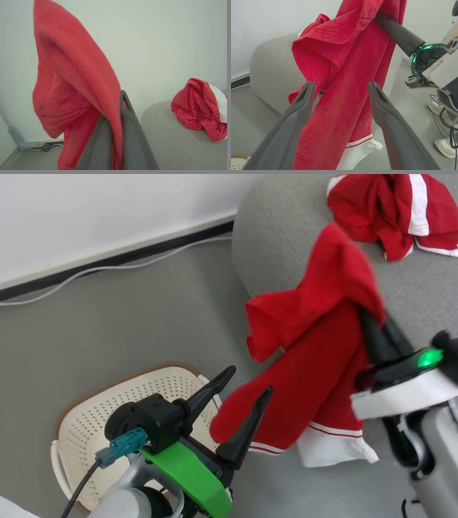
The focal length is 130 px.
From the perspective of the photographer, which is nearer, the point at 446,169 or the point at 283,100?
the point at 283,100

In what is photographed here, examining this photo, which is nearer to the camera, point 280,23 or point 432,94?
point 280,23

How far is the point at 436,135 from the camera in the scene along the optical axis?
32.37 inches

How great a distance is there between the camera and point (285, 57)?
42.9cm

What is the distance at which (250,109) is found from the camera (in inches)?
21.65

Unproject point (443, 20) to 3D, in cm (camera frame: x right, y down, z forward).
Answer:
(83.7, -54.5, 112.8)

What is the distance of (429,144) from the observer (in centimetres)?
75.2

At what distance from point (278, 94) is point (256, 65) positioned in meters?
0.134

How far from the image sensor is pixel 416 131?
31.32 inches

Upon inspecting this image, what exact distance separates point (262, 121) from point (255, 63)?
24.5cm

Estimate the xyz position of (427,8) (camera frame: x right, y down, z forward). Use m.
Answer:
(0.688, -0.632, 1.095)

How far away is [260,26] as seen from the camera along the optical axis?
55.3 centimetres

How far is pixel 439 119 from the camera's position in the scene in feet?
3.131

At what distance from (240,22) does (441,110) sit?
1250mm

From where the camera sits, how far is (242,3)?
439mm

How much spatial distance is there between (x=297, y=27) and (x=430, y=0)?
107.2 cm

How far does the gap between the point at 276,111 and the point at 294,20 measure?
49.1 centimetres

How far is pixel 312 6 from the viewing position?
0.747 meters

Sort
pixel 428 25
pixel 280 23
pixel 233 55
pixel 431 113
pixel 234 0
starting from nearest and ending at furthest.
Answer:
pixel 234 0 < pixel 233 55 < pixel 280 23 < pixel 431 113 < pixel 428 25

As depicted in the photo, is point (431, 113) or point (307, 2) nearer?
point (307, 2)

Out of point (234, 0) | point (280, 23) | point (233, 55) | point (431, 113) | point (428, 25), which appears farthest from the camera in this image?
point (428, 25)

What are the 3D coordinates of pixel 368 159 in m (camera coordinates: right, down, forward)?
(0.095, 0.307, 0.562)

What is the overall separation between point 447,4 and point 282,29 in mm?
1264
